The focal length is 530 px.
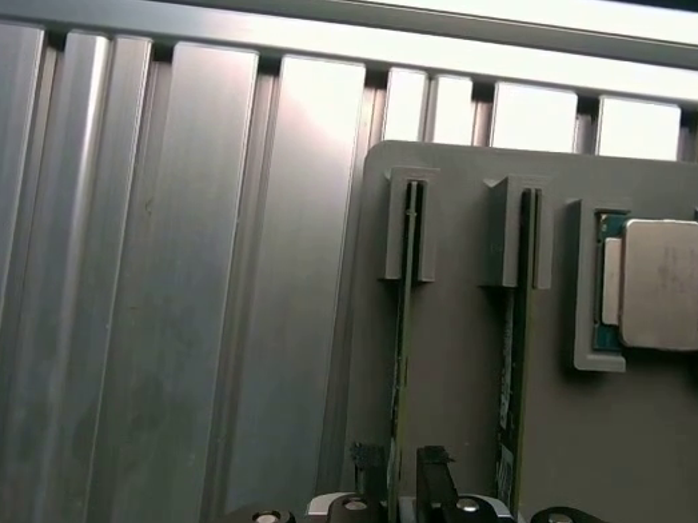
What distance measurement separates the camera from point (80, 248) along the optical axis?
195 millimetres

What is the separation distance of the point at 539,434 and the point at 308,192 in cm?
11.8

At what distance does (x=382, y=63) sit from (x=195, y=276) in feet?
0.34

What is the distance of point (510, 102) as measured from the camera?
0.19 meters

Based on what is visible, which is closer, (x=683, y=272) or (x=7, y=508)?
(x=683, y=272)

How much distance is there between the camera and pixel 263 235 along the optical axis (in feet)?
0.63

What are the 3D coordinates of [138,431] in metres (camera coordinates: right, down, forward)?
(-0.075, 0.061, 0.191)

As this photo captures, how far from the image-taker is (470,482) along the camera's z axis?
0.18m

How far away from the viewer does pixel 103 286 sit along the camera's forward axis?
194 millimetres

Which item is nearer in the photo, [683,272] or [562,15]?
[683,272]

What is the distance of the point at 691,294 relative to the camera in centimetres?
16.6

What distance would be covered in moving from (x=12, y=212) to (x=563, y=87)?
20.8cm

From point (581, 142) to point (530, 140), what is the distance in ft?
0.07

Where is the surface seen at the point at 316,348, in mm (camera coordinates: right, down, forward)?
(-11, 31, 190)

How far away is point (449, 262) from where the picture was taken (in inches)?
7.20

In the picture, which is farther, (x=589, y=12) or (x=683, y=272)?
(x=589, y=12)

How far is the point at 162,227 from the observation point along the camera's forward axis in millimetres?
195

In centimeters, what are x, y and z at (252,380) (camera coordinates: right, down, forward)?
(-3.4, 4.3, 19.0)

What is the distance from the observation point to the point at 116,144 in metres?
0.20

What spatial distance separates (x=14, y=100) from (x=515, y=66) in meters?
0.19

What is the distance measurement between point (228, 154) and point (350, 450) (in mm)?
114
